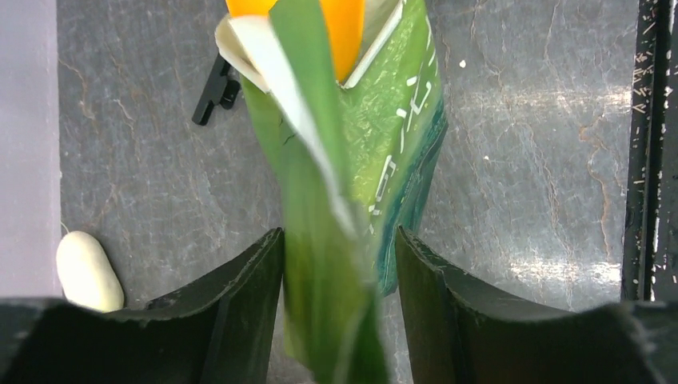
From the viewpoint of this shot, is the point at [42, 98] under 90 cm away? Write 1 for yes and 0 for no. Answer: 1
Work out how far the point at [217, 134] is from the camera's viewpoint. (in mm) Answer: roughly 428 mm
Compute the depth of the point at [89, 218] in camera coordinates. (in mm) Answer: roughly 488 mm
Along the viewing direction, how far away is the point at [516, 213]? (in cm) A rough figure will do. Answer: roughly 34 cm
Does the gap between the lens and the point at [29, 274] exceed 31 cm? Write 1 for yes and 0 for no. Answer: 1
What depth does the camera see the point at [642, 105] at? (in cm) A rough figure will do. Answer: roughly 31 cm
